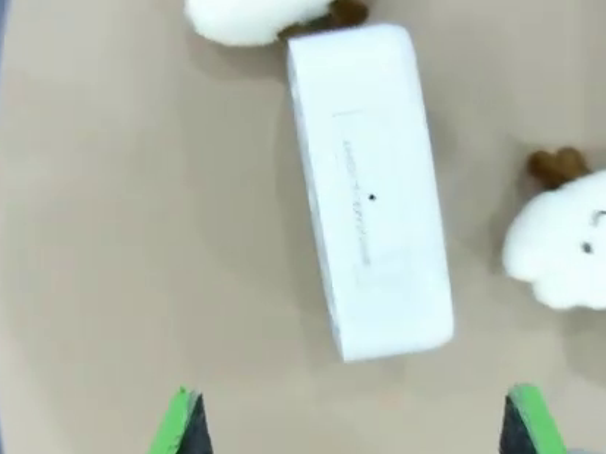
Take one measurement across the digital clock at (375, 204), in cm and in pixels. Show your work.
True span ≈ 12.9 cm
Endpoints: (345, 32), (401, 353)
Apparent span = √((401 − 345)² + (353 − 32)²) = 326 px
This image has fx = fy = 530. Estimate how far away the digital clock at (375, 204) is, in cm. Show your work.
Distance = focal length × true span ÷ apparent span = 530 × 12.9 ÷ 326 = 21.0 cm
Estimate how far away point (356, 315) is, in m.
0.203
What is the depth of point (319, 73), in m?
0.190
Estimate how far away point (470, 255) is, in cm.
28.0
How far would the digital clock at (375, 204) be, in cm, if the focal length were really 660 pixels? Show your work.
Distance = focal length × true span ÷ apparent span = 660 × 12.9 ÷ 326 = 26.1 cm
